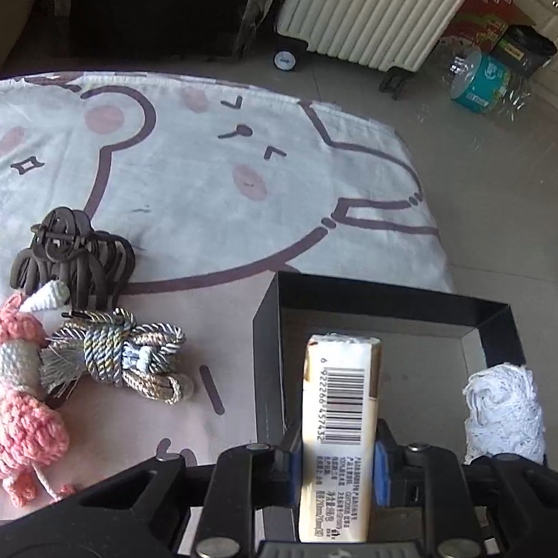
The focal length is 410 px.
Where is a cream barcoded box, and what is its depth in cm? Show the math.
Position in the image: (340, 417)
Edge pixels: (302, 437), (374, 440)
Span in the image = sqrt((374 - 302)**2 + (440 - 437)**2) = 72 px
Physical span ~ 2.3 cm
Depth = focal length * physical span / span in the image = 410 * 2.3 / 72 = 13.1 cm
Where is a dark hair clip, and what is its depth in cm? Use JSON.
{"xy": [72, 258], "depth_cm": 21.7}
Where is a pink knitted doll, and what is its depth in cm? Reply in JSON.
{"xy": [14, 390], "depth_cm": 17.7}
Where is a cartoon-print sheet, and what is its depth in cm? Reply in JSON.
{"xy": [208, 176], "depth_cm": 33.8}
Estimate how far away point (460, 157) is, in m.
0.839
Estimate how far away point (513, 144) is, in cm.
100.1
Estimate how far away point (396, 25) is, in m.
0.676
